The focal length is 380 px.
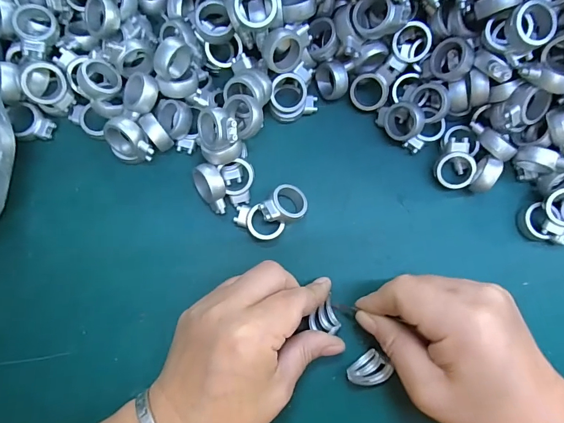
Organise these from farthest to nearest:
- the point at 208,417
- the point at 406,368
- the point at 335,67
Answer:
1. the point at 335,67
2. the point at 406,368
3. the point at 208,417

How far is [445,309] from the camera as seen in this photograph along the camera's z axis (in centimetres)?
19.2

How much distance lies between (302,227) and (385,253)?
0.061 meters

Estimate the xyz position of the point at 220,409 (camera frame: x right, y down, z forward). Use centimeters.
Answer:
(-3.0, 9.6, 18.7)

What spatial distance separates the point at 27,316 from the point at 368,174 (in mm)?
246

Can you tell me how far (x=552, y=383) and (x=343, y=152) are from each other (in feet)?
0.581

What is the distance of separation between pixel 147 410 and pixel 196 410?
0.031m

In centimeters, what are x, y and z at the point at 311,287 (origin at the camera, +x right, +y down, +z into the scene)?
(1.8, 4.7, 23.7)

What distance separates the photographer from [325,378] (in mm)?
251

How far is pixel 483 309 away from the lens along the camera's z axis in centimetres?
18.8

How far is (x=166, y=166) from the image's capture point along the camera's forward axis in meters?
0.268

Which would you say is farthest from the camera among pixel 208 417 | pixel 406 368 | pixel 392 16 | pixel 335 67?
pixel 335 67

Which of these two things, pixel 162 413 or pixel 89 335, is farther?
pixel 89 335

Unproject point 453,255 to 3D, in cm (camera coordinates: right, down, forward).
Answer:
(12.0, 3.1, 26.8)

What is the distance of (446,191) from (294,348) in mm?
152

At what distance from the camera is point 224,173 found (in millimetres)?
262

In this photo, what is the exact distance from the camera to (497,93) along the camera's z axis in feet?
0.828

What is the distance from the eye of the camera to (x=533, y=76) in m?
0.230

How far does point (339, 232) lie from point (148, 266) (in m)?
0.132

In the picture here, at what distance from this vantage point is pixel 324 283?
0.802 ft

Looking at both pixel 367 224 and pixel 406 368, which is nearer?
pixel 406 368

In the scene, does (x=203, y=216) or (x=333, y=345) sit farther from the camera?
(x=203, y=216)

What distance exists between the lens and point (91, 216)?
0.263 metres
